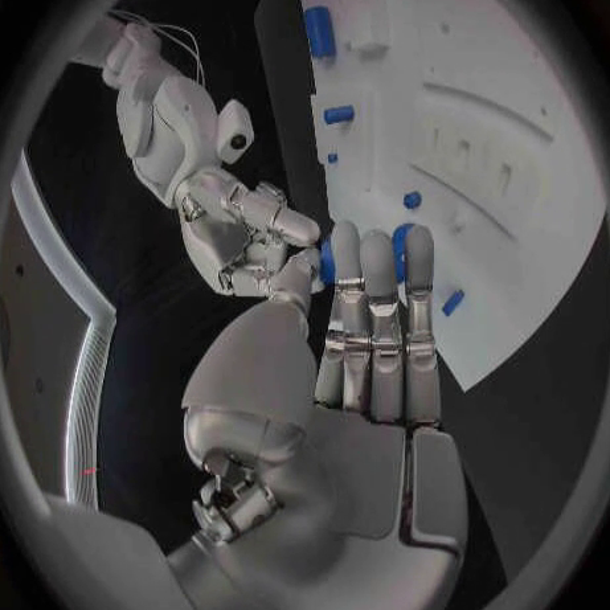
Query: Say the depth of the spot at (342, 211). Roughly is fine. Say it as you would aloud.
Result: thirty-three centimetres
Query: Say the depth of the spot at (167, 275). Roughly is fine. Say it as you would aloud.
Result: one hundred twenty-seven centimetres
Query: Say the depth of the spot at (200, 285). Roughly is fine. Say it as you would aloud.
Result: one hundred eight centimetres
Query: Say the depth of the spot at (408, 126). Roughly is fine. Say it as you would aloud.
Result: twelve centimetres
